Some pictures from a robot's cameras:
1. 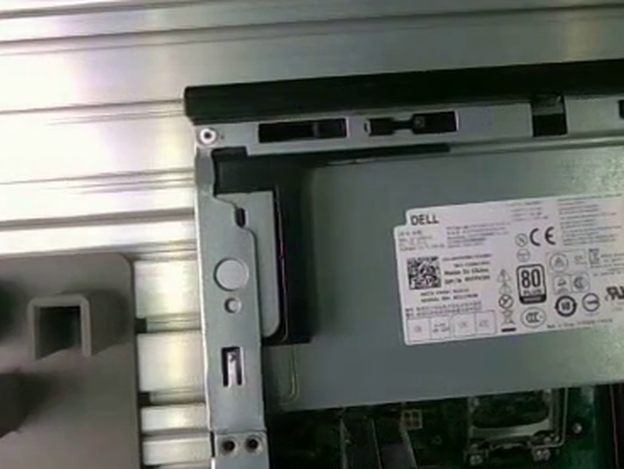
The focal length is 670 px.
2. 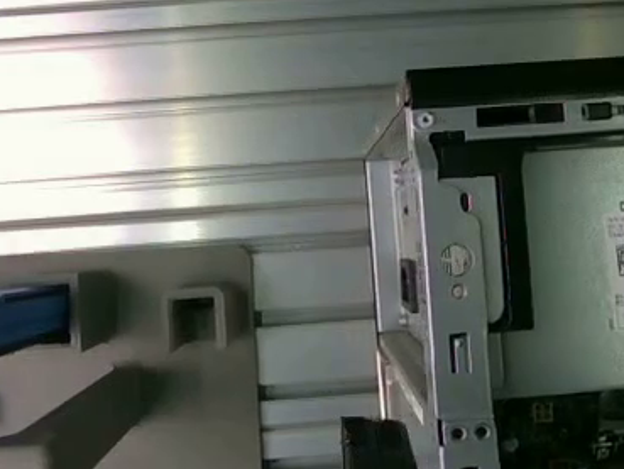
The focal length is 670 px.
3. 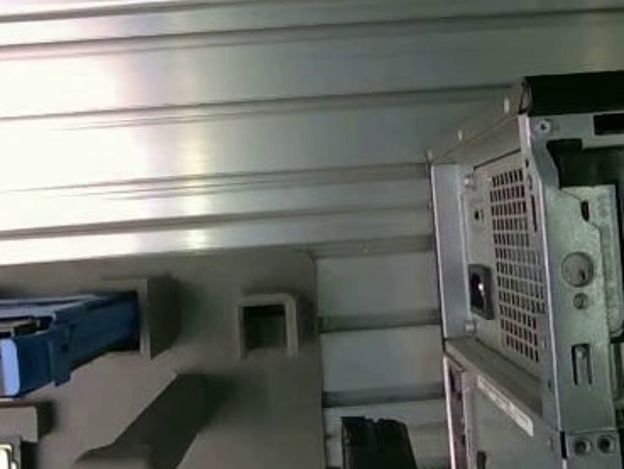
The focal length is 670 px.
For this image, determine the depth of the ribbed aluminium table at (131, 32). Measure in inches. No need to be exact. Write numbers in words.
Fourteen inches.

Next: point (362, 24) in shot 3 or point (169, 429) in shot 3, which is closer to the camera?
Point (169, 429) in shot 3.

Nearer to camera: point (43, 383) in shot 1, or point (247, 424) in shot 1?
Point (247, 424) in shot 1.

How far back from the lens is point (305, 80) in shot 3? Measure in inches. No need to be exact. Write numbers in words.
Fourteen inches.

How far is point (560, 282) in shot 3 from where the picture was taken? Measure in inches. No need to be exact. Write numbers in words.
Seven inches.

